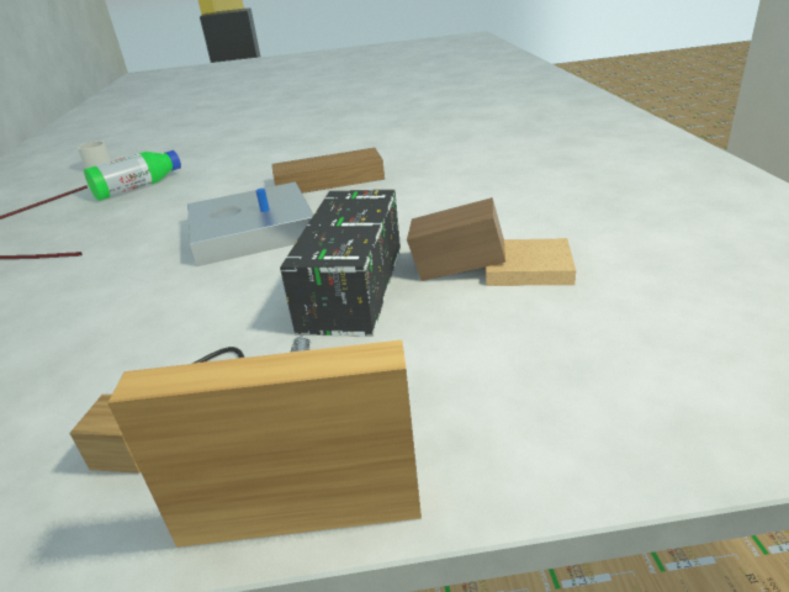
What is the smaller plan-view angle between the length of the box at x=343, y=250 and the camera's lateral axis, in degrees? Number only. 81
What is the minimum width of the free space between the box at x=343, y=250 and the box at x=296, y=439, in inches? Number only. 6.4
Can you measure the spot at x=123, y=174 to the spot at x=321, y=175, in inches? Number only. 11.7
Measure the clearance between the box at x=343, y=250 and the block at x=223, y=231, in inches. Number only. 1.5
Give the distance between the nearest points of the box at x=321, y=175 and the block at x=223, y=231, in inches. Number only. 1.2
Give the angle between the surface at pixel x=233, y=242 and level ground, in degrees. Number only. 90
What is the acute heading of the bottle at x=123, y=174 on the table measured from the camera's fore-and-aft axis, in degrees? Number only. 51
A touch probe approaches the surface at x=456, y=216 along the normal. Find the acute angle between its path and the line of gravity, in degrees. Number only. 14
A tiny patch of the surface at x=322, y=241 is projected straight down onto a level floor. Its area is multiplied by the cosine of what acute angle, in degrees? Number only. 0
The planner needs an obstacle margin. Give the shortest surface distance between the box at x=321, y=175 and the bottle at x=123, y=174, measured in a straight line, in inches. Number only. 6.8
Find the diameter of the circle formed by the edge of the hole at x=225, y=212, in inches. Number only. 1.5
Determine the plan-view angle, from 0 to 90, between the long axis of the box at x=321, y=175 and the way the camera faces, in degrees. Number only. 80
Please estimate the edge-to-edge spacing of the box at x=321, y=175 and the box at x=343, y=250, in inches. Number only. 7.4
